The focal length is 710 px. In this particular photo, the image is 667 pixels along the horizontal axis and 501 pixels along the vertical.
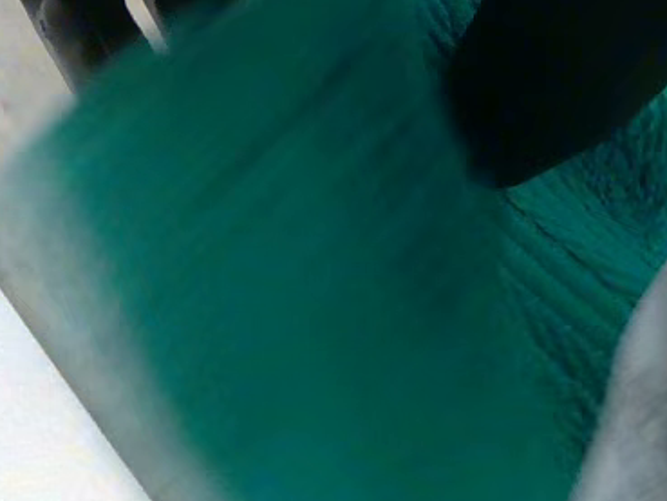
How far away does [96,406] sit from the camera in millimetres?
785

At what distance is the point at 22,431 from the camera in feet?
2.235

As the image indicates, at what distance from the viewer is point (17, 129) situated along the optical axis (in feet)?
2.419

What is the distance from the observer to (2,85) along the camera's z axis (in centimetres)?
72.4

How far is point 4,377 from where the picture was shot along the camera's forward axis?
27.67 inches
